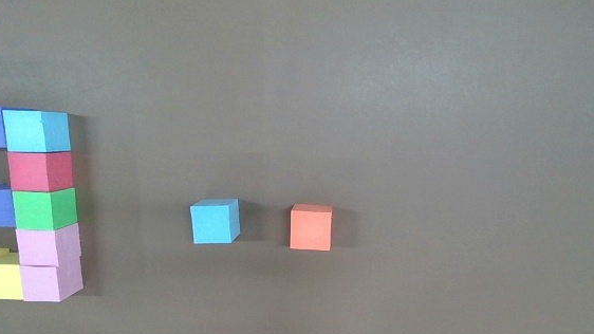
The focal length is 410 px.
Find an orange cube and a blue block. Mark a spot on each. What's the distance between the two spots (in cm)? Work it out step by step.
Orange cube: at (311, 220), depth ≈ 61.7 cm
Blue block: at (215, 218), depth ≈ 61.6 cm
Offset in the image plane ≈ 14.5 cm
Depth offset = 61.7 - 61.6 = 0.1 cm
Straight-line distance = sqrt(offset in the image plane^2 + depth offset^2) = sqrt(14.5^2 + 0.1^2) = 14.5 cm
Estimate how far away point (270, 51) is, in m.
0.626
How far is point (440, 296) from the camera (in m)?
0.697
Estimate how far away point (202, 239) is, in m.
0.624
